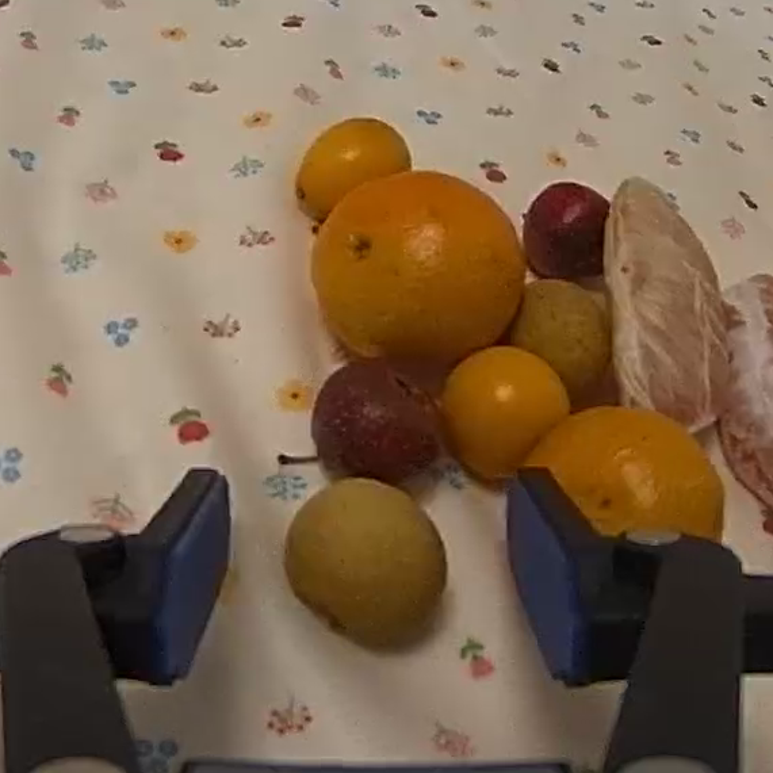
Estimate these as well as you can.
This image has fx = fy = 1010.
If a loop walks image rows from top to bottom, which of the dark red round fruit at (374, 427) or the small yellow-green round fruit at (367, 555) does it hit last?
the small yellow-green round fruit

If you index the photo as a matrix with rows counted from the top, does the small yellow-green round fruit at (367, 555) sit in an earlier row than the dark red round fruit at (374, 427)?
no

